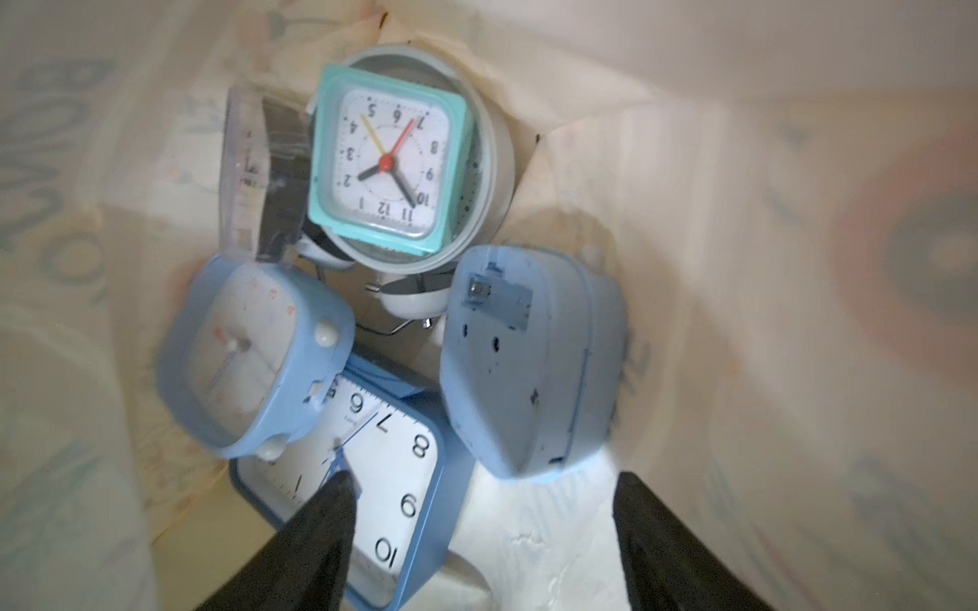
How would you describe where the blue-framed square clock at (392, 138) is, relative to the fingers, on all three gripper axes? left: 4 centimeters, up: 8 centimeters and forward: 10 centimeters
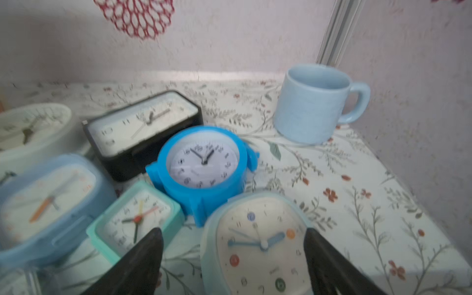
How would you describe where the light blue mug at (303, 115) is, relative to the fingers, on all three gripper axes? right: 10 centimeters, up: 2 centimeters and forward: 17 centimeters
